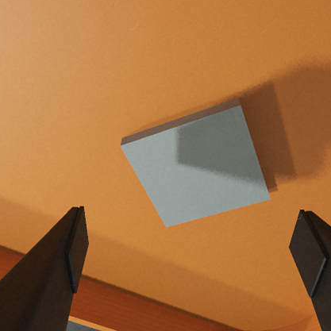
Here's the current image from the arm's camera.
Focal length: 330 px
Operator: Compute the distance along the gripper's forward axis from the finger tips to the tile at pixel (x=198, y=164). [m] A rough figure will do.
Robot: Looking down the gripper's axis, the fingertips are behind the tile at pixel (x=198, y=164) by 0.04 meters.
